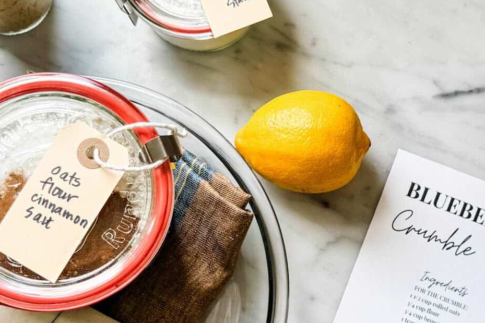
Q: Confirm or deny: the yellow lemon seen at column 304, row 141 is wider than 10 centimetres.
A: No.
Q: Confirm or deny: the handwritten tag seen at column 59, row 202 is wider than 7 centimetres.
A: No.
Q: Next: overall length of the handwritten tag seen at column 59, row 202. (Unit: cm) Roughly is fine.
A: 8 centimetres.
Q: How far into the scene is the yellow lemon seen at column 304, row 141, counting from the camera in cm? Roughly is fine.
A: 56 centimetres.
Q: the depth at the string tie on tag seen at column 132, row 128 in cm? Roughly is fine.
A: 51 centimetres.
